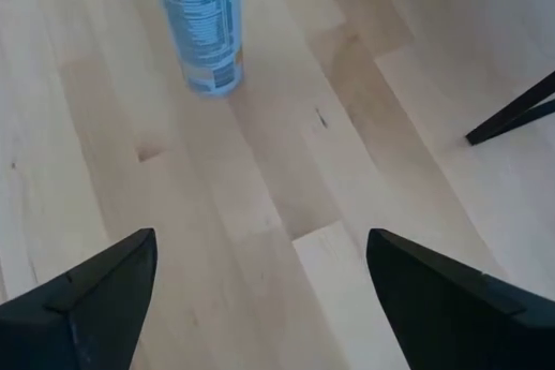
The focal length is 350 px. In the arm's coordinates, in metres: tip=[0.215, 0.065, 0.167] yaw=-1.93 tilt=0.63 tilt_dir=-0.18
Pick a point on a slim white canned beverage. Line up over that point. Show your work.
Slim white canned beverage: at (204, 12)
Spot straight below the gripper: (275, 263)
Gap right in the image ≈ -0.042 m
Gap up in the image ≈ 0.156 m
Image right, in the arm's axes = (cos(yaw), sin(yaw)) = (cos(-1.93), sin(-1.93)) = (-0.352, -0.936)
Image up, in the arm's axes = (-sin(yaw), cos(yaw)) = (0.936, -0.352)
Move = gap right * image right + gap up * image up = -0.042 * (-0.352, -0.936) + 0.156 * (0.936, -0.352) = (0.161, -0.016) m
New position = tip + move = (0.215, 0.065) + (0.161, -0.016) = (0.376, 0.049) m
Length of the move = sqrt(0.161^2 + (-0.016)^2) = 0.162 m
Lined up to begin with (within 0.02 m)? 0.162 >= 0.02, so no
